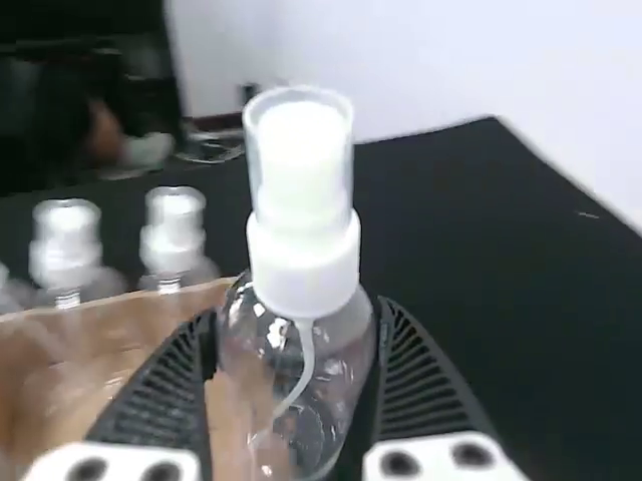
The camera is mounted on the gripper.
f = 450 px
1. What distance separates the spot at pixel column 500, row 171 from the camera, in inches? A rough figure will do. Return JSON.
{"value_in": 17}
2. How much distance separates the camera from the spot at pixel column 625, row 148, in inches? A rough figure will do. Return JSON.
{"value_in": 18}
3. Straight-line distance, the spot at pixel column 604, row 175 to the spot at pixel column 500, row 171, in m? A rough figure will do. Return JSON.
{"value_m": 0.13}
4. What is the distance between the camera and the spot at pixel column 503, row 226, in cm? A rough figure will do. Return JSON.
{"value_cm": 39}
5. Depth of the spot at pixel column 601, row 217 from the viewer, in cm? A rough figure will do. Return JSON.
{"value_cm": 40}
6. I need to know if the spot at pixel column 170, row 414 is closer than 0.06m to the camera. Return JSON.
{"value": false}
